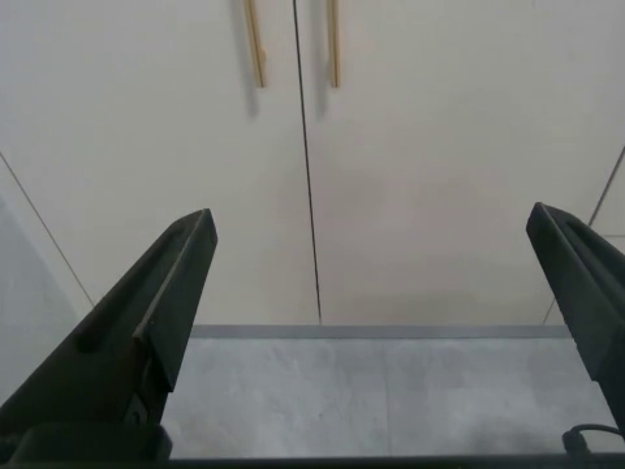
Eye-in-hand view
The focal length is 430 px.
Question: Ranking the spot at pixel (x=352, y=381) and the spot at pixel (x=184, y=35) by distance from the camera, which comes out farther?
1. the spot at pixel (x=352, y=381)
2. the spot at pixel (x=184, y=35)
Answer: 1. the spot at pixel (x=352, y=381)

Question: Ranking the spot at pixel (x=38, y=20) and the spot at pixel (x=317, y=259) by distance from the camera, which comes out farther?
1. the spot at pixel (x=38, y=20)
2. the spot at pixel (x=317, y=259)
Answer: 2. the spot at pixel (x=317, y=259)

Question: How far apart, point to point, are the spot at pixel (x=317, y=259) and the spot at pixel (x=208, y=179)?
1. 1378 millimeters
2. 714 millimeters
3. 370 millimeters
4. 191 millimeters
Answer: 4. 191 millimeters

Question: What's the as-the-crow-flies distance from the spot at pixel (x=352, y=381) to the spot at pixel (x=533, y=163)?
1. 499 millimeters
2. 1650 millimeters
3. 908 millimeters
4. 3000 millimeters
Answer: 1. 499 millimeters

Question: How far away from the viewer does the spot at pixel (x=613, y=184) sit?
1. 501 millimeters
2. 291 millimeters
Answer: 1. 501 millimeters

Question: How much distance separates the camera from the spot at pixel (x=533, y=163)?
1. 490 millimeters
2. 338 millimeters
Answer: 1. 490 millimeters

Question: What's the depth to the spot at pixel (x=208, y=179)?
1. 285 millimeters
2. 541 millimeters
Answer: 2. 541 millimeters

